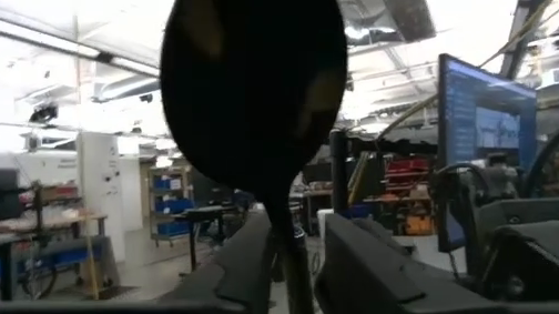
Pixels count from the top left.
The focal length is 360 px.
Weighing pixel <57, 134> against the black spoon at <254, 73> for camera distance, the nearer is the black spoon at <254, 73>.
A string stretched from pixel <296, 114> to pixel <407, 41> would measure 485 cm.
The distance from the camera to pixel <124, 85> is 489 cm.
When pixel <412, 141> and pixel <296, 114> are compared by distance to the camera, the closer is pixel <296, 114>.
From where the picture was taken, pixel <399, 66> is about 515 cm away.
Measured from the camera, pixel <193, 237> is 457 cm away.
The direct distance between the black spoon at <254, 73> and pixel <399, 66> works out to 549 cm.
Pixel <407, 41> has a depth from the camera of 447 cm.
